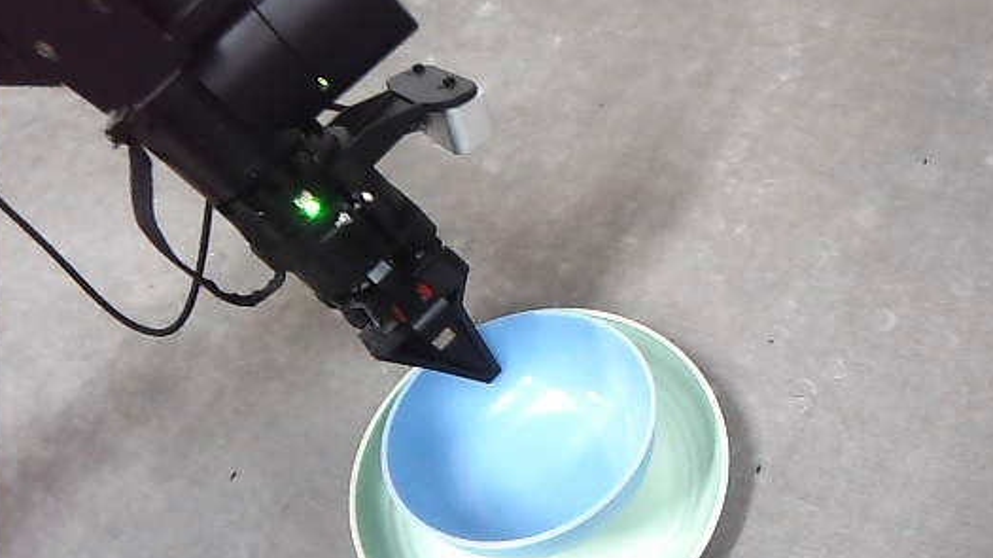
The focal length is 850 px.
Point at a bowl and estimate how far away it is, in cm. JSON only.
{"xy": [513, 464], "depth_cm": 46.3}
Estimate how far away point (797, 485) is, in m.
0.436
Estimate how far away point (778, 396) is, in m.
0.464
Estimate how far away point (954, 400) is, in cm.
44.6
